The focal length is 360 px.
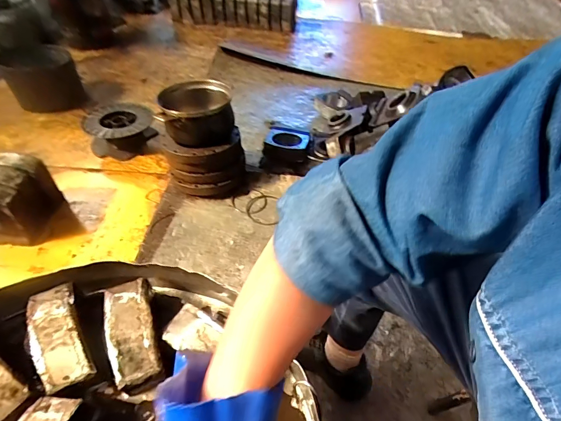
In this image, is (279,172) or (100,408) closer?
(100,408)

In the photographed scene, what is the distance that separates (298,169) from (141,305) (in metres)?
0.904

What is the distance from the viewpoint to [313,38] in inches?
90.82

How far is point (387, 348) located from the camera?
0.857 meters

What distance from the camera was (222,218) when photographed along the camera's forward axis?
3.879ft

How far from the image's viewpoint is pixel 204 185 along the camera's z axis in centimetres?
120.7

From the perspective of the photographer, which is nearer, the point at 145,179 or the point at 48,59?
the point at 145,179

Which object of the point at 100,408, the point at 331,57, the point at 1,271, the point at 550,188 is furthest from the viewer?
the point at 331,57

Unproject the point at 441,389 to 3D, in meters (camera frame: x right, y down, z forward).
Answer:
(0.384, 0.427, 0.794)

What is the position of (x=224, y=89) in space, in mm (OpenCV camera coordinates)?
(-180, -395, 1259)

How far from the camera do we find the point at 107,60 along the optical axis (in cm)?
226.4

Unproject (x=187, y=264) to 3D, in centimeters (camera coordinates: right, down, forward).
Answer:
(-26.4, 16.0, 105.3)

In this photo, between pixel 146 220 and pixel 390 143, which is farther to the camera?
pixel 146 220

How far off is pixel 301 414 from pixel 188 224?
2.611 feet

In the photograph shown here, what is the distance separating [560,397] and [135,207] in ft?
4.185

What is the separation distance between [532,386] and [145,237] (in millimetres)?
1082

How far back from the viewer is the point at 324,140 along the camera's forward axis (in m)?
1.338

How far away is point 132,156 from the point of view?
150.5 cm

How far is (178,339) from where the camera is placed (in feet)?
1.598

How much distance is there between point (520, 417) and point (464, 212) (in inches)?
5.10

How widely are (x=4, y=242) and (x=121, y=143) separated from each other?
542 mm

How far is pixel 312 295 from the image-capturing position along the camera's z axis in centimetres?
27.2

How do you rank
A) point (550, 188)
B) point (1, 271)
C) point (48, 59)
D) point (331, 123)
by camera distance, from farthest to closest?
point (48, 59), point (331, 123), point (1, 271), point (550, 188)
